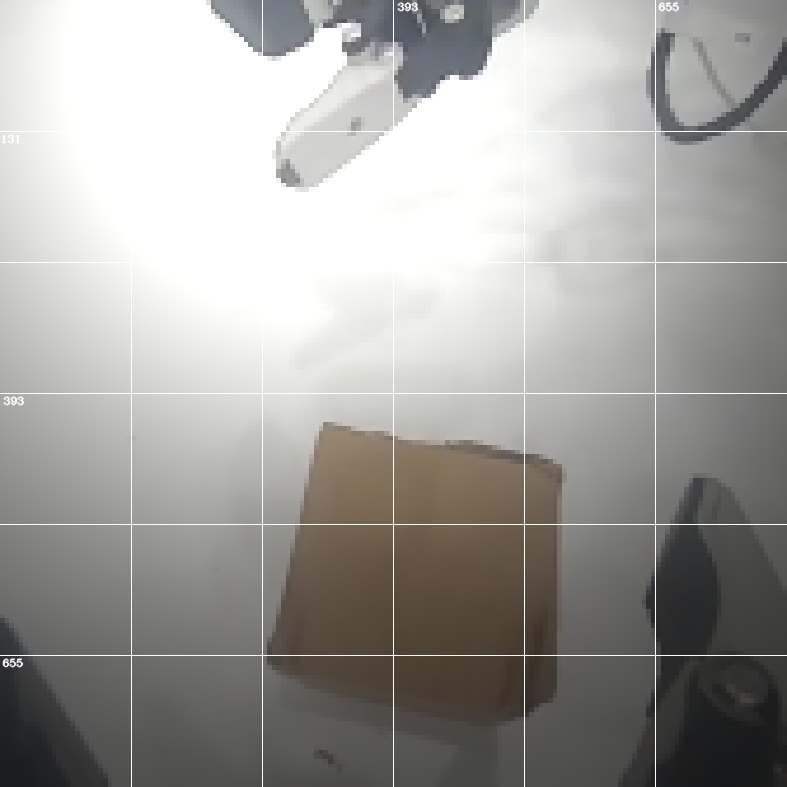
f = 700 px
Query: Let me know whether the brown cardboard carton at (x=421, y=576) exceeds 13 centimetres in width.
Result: Nope
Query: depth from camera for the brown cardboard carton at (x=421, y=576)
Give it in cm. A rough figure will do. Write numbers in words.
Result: Twenty-one centimetres
